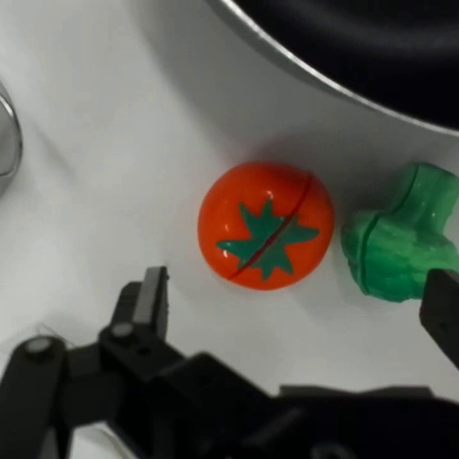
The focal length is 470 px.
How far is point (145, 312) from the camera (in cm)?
12.6
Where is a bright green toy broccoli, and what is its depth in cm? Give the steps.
Pixel: (402, 245)
Endpoints: (341, 236), (443, 231)
Apparent size = sqrt((443 - 341)**2 + (236 - 231)**2) = 102 px
Physical size ~ 4.1 cm
Depth = focal length * physical size / apparent size = 470 * 4.1 / 102 = 18.9 cm
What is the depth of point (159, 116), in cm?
22.2
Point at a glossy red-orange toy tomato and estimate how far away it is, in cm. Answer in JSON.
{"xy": [266, 227], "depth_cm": 18.9}
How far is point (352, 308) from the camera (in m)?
0.251
